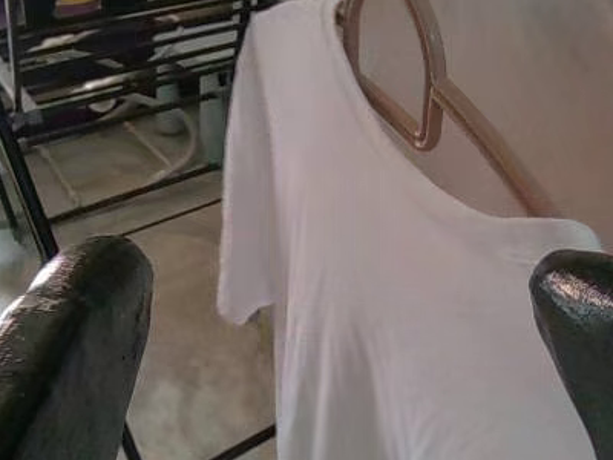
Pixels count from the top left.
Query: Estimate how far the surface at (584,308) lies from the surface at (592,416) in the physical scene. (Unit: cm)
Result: Around 1.5cm.
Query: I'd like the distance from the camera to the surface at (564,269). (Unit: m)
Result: Around 0.093m.
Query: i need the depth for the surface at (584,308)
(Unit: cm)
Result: Around 8.8cm.
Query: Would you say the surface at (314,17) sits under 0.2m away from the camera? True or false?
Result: False.
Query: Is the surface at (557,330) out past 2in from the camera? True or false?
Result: True.
